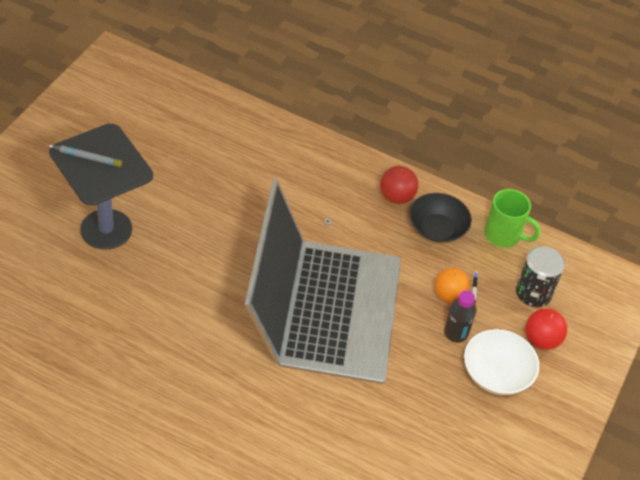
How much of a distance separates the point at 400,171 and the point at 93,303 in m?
0.678

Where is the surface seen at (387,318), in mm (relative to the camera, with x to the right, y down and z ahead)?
(130, 151, 2312)

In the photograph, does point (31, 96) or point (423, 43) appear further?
point (423, 43)

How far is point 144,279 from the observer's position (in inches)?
91.88

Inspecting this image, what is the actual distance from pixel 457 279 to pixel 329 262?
0.257 metres

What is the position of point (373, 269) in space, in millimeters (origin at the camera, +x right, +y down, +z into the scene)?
(106, 59, 2383)

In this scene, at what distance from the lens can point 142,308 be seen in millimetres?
2291

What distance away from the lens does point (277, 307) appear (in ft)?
7.326

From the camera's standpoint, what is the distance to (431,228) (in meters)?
2.474

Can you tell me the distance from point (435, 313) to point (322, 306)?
8.79 inches

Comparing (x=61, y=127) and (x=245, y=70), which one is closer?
(x=61, y=127)

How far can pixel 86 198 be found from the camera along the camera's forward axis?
2.186 m

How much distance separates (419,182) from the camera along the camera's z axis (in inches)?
100.65

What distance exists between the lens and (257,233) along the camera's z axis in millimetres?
2430

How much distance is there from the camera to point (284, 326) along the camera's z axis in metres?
2.262

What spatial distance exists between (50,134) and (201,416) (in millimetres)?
760

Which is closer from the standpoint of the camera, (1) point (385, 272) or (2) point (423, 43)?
(1) point (385, 272)

